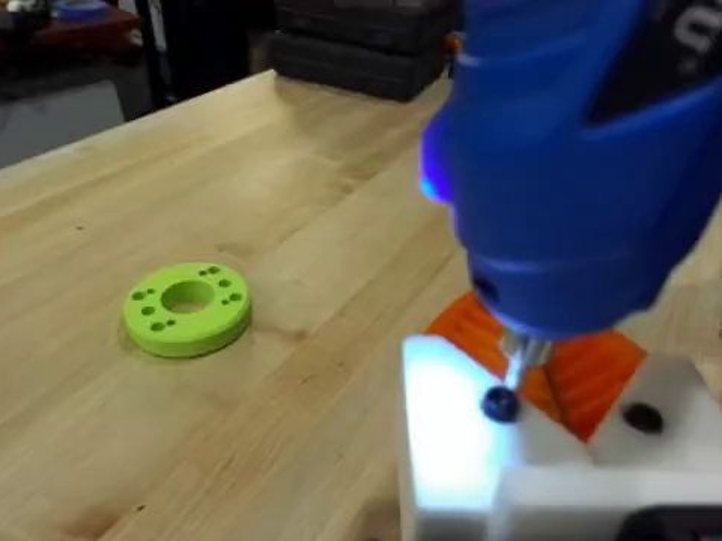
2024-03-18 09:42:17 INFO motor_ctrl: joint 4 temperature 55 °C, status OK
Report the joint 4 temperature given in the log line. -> 55 °C
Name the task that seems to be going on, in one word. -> Screwdriving
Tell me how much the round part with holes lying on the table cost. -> Can't tell from the photo
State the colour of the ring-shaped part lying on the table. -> Lime green
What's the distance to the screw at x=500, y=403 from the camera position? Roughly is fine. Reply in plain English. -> Along the camera's viewing axis, the screw at x=500, y=403 is 117mm out.
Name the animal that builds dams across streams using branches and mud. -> Beaver
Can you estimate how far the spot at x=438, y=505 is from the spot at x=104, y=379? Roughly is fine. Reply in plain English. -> The spot at x=438, y=505 lies at a distance from the spot at x=104, y=379 of about 323mm.
